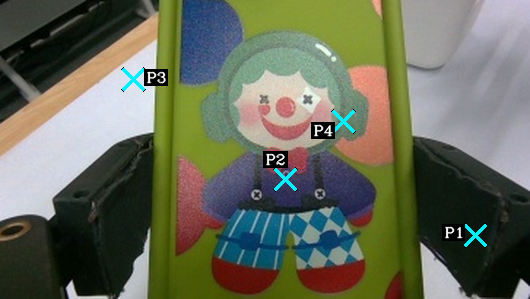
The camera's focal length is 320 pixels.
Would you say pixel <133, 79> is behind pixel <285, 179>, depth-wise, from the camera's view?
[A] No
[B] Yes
[B]
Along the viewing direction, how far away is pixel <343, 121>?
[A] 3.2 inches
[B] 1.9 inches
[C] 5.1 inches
[A]
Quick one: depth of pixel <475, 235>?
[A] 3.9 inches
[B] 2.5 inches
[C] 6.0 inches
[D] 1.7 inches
[B]
